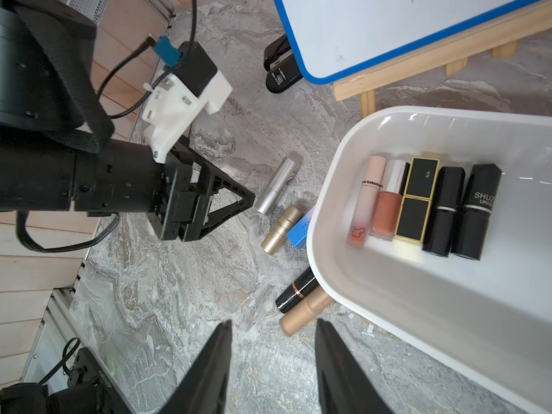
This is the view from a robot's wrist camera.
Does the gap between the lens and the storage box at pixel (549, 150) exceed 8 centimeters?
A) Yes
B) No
A
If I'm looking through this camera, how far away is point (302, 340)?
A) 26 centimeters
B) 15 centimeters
A
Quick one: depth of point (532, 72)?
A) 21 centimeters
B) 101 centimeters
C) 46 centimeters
A
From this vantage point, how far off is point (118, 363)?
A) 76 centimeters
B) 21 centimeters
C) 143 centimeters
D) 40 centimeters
D
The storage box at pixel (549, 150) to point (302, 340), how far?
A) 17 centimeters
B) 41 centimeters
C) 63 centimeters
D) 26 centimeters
D
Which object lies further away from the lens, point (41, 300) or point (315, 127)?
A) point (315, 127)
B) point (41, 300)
B
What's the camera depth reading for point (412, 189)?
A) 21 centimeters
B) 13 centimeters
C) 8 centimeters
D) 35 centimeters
A
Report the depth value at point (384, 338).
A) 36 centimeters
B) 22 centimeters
B
